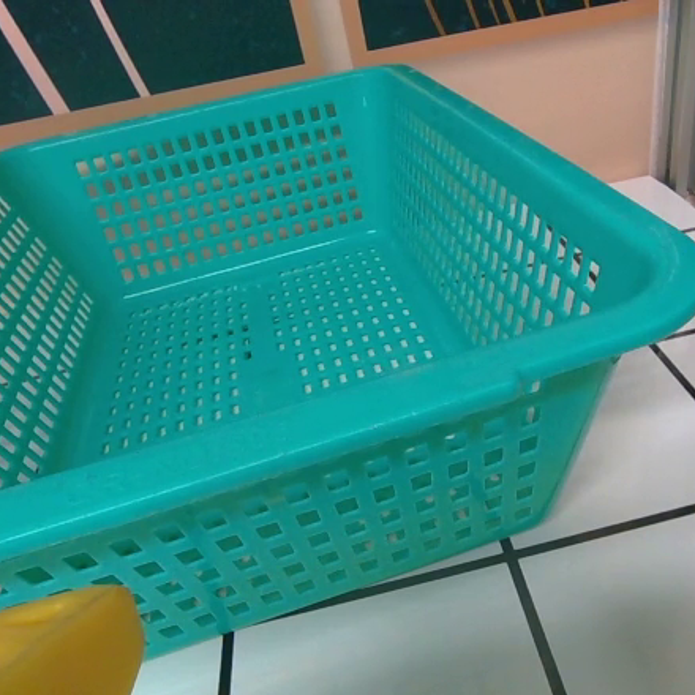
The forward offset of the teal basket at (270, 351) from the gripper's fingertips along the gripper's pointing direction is 10 in.
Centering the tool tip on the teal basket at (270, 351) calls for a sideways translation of 4 in to the left.
